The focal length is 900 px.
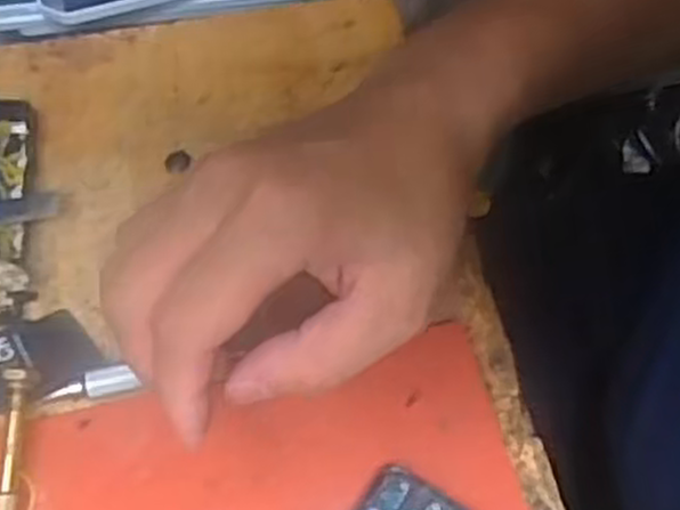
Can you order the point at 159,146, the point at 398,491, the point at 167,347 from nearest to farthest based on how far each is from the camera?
1. the point at 167,347
2. the point at 398,491
3. the point at 159,146

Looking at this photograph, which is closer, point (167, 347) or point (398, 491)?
point (167, 347)

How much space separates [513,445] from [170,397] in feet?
0.46

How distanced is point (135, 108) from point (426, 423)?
0.624 feet

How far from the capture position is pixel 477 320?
0.37m

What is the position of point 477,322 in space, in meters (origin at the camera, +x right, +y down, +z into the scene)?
(0.054, 0.026, 0.367)

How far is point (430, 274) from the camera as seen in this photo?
0.945ft

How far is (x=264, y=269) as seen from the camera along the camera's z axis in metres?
0.26

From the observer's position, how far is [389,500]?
0.32 m

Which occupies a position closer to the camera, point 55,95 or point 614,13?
point 614,13

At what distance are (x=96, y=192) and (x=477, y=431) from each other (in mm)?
186

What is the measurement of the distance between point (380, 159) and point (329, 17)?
0.570ft

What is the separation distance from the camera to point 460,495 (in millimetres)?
335

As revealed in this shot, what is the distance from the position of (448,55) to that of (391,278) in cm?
8.9

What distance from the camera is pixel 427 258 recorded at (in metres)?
0.29

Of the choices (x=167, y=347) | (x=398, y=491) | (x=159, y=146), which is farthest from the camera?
(x=159, y=146)

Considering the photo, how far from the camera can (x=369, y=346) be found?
0.28m

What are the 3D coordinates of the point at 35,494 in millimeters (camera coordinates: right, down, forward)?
(-109, 85, 325)

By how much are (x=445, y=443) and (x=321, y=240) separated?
0.11 meters

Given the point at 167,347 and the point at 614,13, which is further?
the point at 614,13

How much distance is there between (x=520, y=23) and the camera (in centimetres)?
32.4

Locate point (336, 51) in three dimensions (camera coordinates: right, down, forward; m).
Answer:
(-0.002, -0.097, 0.424)

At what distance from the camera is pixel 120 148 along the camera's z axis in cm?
39.7
